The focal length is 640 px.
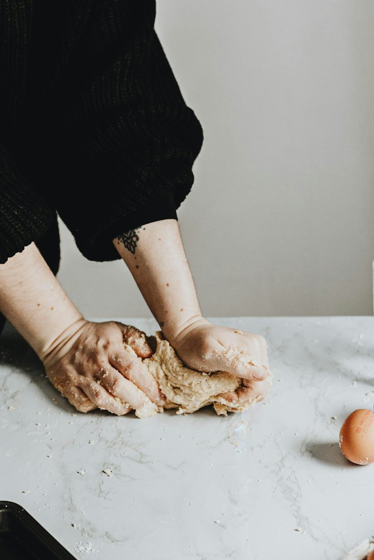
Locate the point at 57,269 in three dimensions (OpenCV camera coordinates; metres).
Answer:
(-0.23, -0.02, 1.15)

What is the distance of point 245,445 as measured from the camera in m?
0.76

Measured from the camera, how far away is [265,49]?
5.15ft

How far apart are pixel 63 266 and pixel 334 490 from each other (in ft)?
4.45

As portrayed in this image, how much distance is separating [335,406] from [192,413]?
0.18 meters

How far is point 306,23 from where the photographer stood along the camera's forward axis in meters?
1.53

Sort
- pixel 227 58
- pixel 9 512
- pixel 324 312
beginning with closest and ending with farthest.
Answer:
pixel 9 512 < pixel 227 58 < pixel 324 312

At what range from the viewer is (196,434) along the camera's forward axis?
789mm

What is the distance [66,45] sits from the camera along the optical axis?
891 millimetres

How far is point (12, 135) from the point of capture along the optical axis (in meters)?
0.96

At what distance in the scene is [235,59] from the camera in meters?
1.59

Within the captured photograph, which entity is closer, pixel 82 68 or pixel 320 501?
pixel 320 501

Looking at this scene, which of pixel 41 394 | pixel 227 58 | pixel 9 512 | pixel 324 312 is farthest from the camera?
pixel 324 312

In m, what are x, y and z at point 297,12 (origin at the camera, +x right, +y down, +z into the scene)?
(0.26, -0.64, 1.52)

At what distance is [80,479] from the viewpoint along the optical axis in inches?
28.5

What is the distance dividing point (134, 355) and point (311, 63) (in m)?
1.03

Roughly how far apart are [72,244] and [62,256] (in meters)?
0.05

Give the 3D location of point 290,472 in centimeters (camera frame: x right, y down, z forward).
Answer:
(11, 21, 71)

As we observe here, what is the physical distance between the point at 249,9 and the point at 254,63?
124 millimetres

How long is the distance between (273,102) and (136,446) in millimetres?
1108

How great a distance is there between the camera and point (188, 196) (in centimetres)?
174

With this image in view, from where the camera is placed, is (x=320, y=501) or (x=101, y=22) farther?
(x=101, y=22)

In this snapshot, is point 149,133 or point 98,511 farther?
point 149,133
